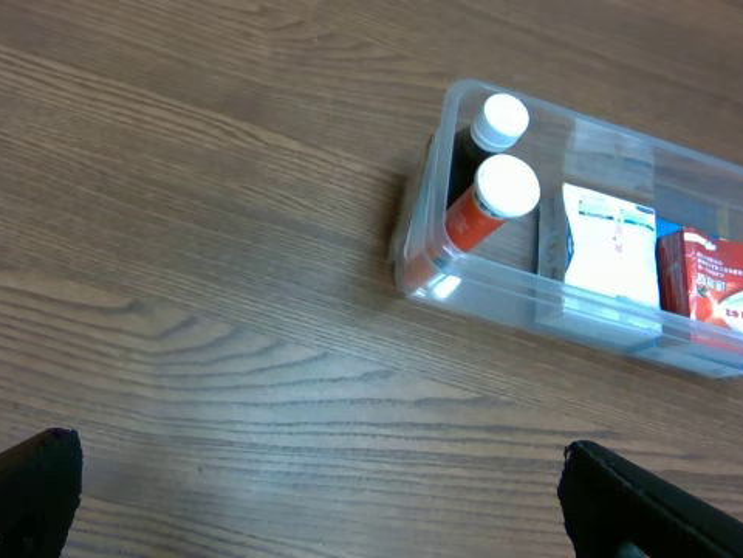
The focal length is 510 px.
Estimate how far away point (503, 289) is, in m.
0.305
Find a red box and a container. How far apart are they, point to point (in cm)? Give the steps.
Red box: at (711, 268), depth ≈ 36.3 cm
Container: at (705, 192), depth ≈ 37.3 cm
Difference in the image plane ≈ 5.7 cm
Depth difference = 37.3 - 36.3 = 1.0 cm
Distance = √(difference in the image plane² + depth difference²) = √(5.7² + 1.0²) = 5.8 cm
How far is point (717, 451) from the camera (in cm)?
39.1
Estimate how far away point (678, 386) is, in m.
0.402
